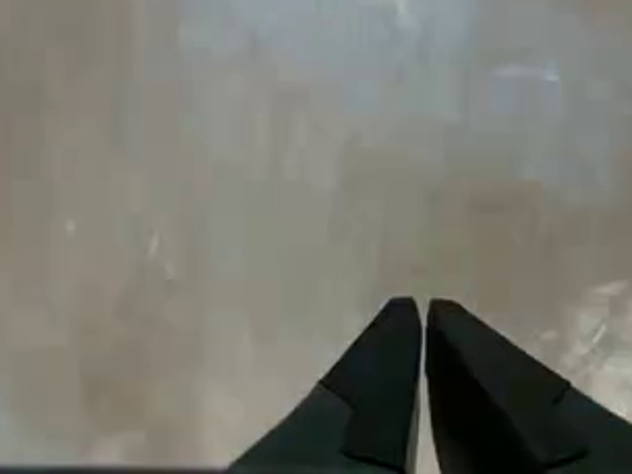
<question>Camera distance of the wrap at (398, 201) (centimetres)? No need to be exact. Digits only.</question>
<answer>13</answer>
<question>Camera-wise, the spot at (376, 323) or the spot at (382, 282), which is closer?</question>
<answer>spot at (376, 323)</answer>
<question>Work out how far the spot at (601, 288) is from the camera's viewpoint. Give it in centimetres. No need to be exact. Digits only.</question>
<answer>14</answer>
<question>Which of the spot at (413, 404) and the spot at (436, 189) is at the front, depth-wise?</question>
<answer>spot at (413, 404)</answer>
